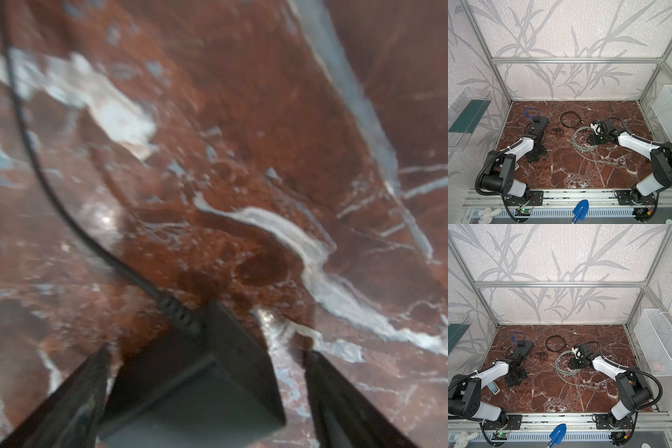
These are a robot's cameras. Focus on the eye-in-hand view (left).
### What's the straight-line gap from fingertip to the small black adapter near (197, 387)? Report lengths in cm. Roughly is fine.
3 cm

